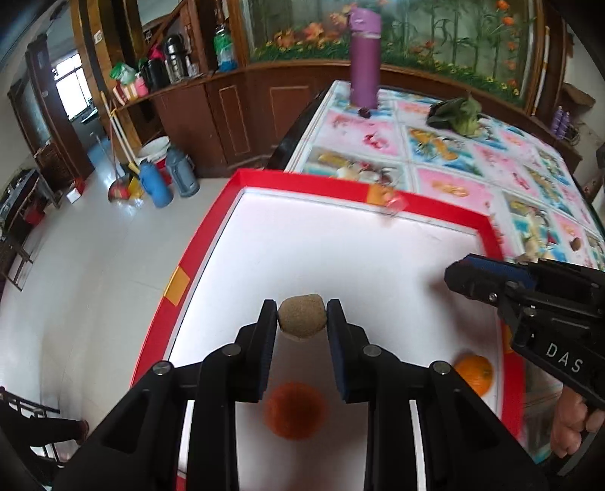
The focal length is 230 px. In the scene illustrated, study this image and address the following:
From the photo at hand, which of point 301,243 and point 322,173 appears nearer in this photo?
point 301,243

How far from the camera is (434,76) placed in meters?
0.823

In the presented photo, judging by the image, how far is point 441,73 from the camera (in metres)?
0.810

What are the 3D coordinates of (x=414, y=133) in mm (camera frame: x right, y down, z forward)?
(201, -202, 333)

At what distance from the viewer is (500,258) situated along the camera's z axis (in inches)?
6.03

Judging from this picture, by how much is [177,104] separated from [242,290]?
1444 millimetres

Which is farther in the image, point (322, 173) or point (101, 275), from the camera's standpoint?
point (101, 275)

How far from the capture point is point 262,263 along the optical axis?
0.586 ft

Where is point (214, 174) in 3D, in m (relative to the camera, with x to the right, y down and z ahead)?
(-0.603, -0.524, 1.504)

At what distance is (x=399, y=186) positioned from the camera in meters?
0.249

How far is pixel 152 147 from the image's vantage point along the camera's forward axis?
4.397 ft

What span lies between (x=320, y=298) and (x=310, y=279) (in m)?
0.052

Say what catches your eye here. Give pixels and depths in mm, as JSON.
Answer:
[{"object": "red-rimmed tray", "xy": [363, 191], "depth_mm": 199}]

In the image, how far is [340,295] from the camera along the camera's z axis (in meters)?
0.162

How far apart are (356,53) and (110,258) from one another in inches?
66.31

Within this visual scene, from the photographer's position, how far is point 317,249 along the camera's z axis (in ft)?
0.612

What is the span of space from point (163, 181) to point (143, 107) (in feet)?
2.395

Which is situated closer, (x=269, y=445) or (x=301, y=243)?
(x=269, y=445)
